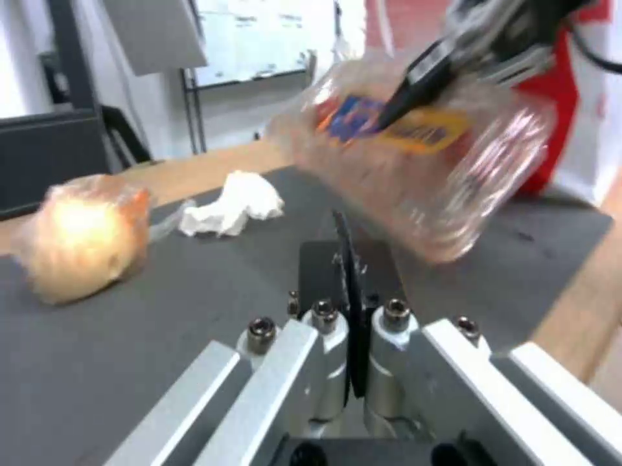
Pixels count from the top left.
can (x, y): no can in view
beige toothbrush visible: no
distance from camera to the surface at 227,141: 10 feet
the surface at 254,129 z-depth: 10 feet
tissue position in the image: 230,204
